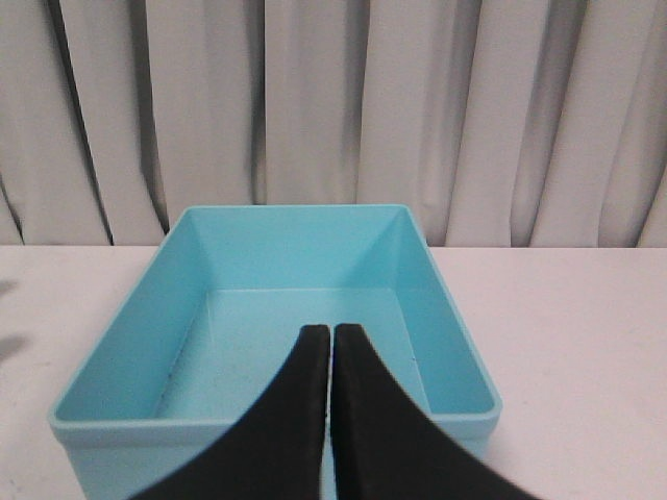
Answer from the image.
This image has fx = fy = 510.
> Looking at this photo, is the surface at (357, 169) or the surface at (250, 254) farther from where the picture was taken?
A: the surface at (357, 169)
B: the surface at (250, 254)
A
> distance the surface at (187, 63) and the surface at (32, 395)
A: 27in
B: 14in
B
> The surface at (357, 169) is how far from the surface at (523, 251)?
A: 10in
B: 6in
A
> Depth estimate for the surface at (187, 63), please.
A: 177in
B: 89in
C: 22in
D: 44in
C
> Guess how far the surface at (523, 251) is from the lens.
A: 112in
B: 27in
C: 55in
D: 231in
B
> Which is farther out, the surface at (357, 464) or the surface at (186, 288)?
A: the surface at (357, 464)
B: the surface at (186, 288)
B
